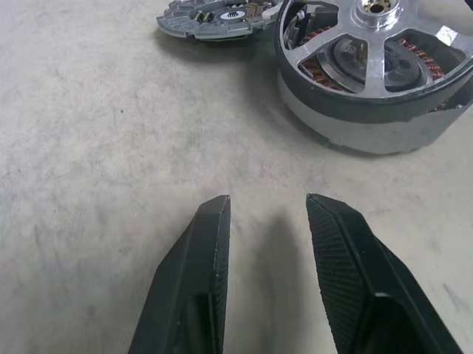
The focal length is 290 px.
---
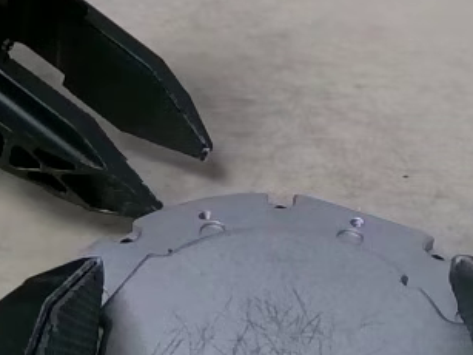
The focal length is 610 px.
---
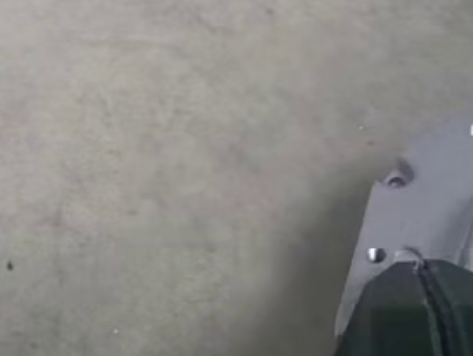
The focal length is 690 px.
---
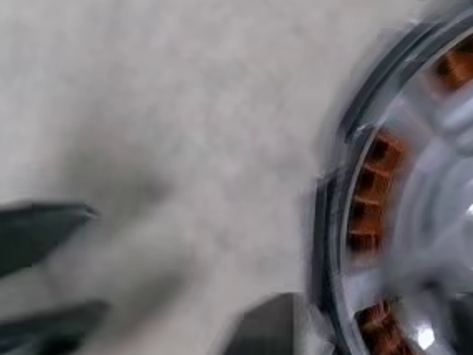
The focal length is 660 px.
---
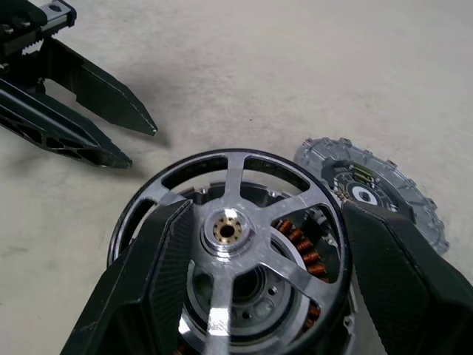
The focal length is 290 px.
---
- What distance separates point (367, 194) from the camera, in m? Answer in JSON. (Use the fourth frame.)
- {"estimate_m": 0.117}
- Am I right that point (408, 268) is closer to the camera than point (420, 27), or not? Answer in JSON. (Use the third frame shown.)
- {"estimate": true}
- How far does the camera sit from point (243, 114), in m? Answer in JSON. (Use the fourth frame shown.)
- {"estimate_m": 0.175}
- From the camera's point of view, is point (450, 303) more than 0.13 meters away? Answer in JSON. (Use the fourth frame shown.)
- {"estimate": false}
